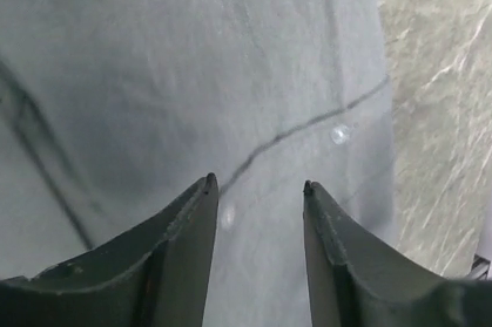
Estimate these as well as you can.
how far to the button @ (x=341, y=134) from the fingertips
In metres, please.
About 0.131 m
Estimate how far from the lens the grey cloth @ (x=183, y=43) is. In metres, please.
About 0.203 m
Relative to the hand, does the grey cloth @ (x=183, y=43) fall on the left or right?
Left
